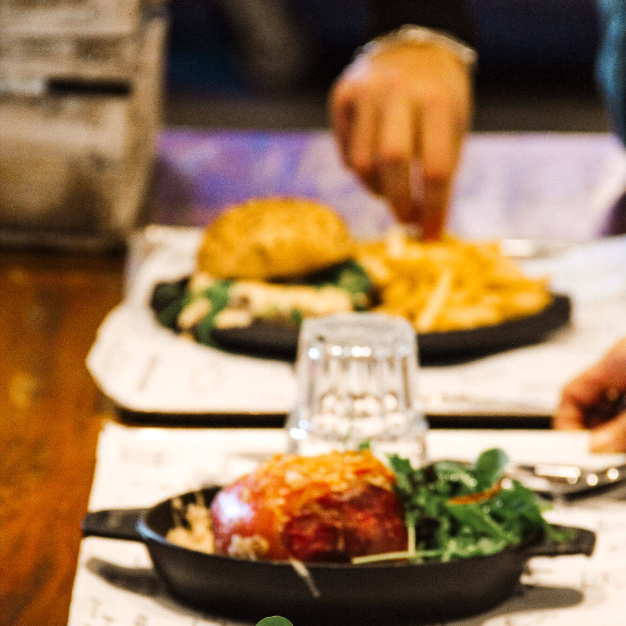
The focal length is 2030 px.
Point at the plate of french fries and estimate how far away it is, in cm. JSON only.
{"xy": [357, 276], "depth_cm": 160.2}
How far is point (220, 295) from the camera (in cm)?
154.2
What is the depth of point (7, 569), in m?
1.064
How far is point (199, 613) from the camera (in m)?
1.006
